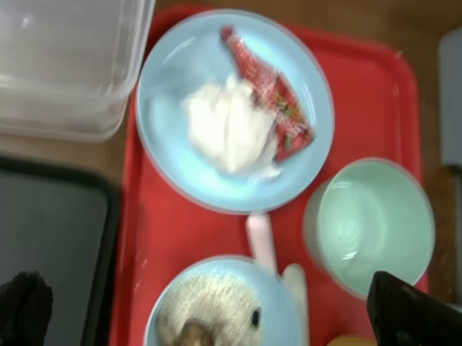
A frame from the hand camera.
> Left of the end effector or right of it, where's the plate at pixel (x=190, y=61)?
Easy: left.
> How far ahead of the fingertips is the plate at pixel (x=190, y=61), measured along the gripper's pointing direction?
Around 24.5 cm to go.
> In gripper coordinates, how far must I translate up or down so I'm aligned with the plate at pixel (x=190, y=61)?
The gripper should go 2.9 cm up.
